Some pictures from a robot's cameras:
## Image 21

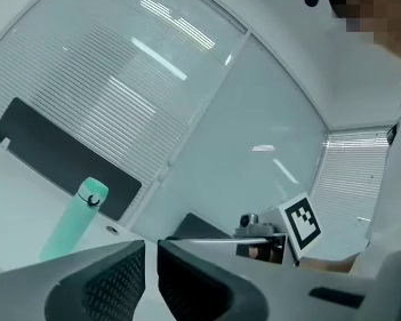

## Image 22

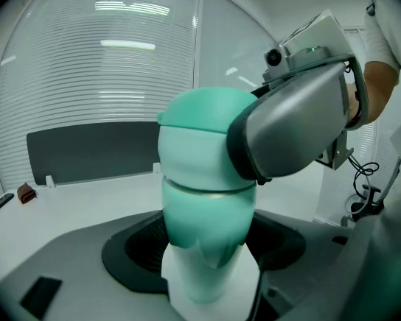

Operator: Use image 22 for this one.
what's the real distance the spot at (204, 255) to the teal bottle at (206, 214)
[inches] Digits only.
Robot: 1.6
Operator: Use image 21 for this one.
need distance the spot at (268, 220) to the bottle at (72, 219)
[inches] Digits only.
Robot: 14.1
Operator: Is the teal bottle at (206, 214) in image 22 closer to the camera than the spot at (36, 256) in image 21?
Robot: Yes.
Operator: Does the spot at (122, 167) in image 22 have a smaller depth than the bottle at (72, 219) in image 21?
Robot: No.
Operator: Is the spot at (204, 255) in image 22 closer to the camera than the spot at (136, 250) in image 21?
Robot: Yes.
